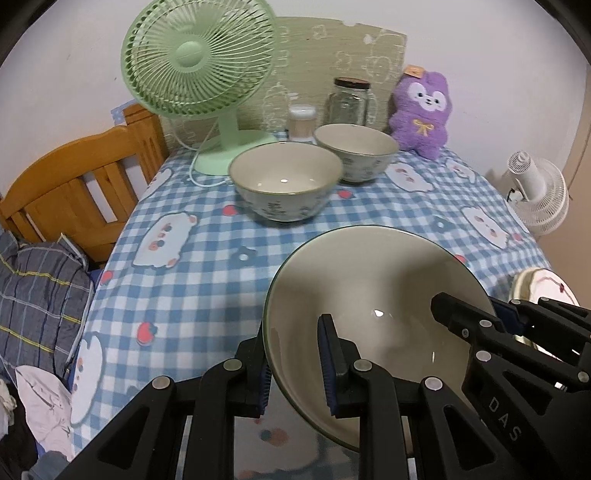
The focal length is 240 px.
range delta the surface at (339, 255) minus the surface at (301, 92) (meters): -0.306
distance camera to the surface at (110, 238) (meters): 0.606
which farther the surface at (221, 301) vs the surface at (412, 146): surface at (412, 146)
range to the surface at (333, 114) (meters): 0.414
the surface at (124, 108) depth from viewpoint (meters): 0.355
